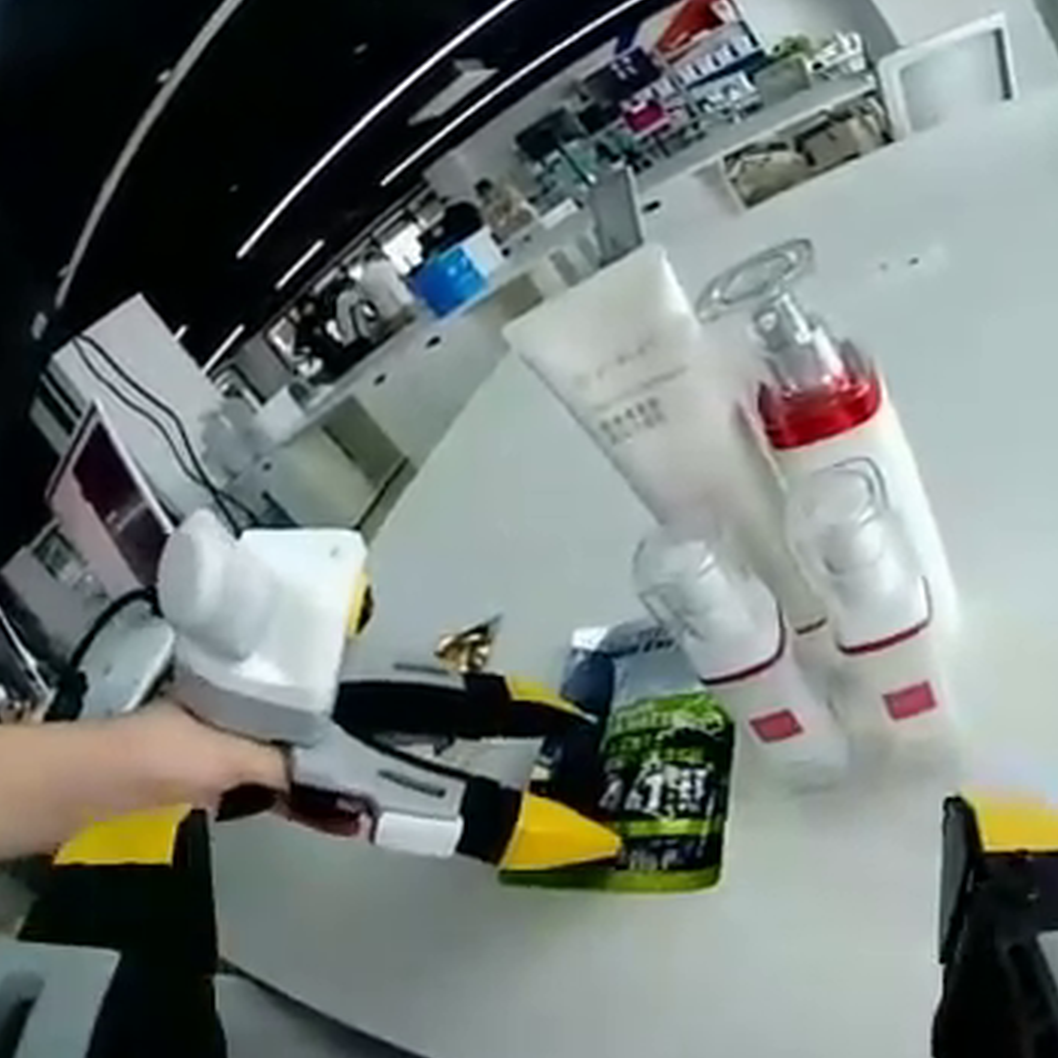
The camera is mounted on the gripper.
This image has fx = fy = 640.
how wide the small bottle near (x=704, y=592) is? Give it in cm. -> 2.9 centimetres
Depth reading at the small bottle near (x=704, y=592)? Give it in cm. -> 16.7 centimetres
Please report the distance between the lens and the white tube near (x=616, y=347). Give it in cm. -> 19.1 centimetres
